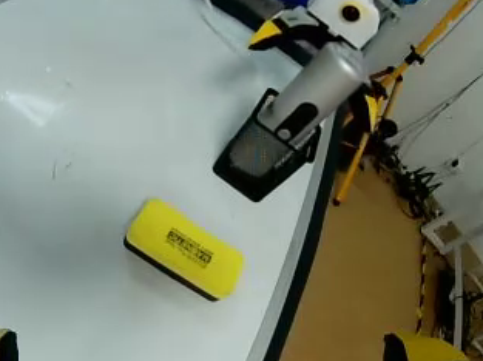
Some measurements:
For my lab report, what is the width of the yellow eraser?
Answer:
about 2.1 inches
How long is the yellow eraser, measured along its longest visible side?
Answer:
about 4.4 inches
